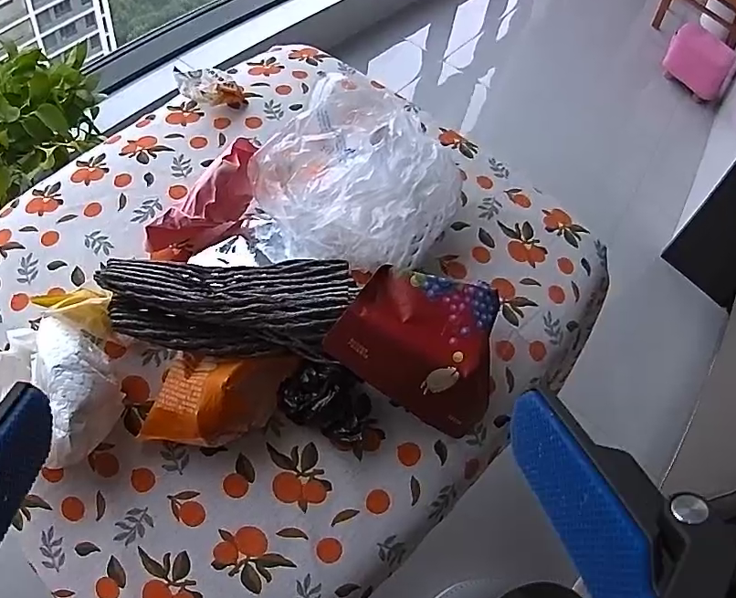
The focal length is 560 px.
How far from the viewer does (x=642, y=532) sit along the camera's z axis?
0.074 m

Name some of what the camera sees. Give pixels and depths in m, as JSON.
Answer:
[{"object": "red packet", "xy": [420, 351], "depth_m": 0.435}]

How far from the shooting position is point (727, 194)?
1.215m

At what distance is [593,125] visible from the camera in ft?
5.716

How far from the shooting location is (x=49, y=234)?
508 mm

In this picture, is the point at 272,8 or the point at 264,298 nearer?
the point at 264,298

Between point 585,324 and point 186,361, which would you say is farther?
point 585,324

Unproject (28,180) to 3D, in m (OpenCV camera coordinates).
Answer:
(-0.616, -0.208, 0.875)

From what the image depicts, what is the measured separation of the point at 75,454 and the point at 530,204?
1.726 feet

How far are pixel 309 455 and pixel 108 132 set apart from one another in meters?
1.047

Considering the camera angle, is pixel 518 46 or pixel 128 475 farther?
pixel 518 46

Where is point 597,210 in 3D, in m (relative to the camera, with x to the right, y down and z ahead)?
(0.677, -0.239, 1.534)

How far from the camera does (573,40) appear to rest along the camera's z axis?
6.644ft

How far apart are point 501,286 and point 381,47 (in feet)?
4.882

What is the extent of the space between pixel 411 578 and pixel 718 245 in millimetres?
1141

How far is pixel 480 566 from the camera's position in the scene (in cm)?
101.3

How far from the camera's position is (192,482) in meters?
0.419

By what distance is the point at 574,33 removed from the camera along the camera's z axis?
206.1 centimetres
